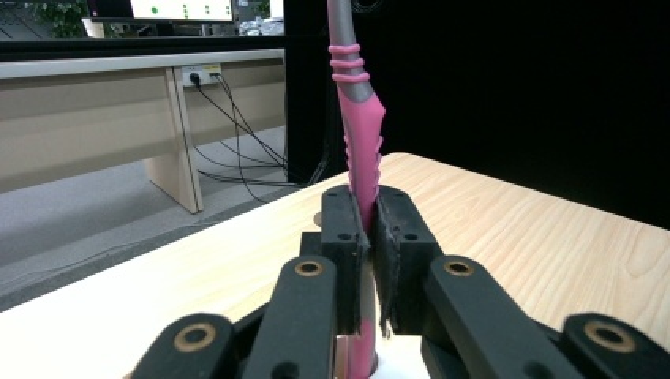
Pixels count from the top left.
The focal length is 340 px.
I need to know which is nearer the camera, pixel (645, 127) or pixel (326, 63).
pixel (645, 127)
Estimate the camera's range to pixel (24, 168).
~1088 millimetres
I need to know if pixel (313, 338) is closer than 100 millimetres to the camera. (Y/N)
Y
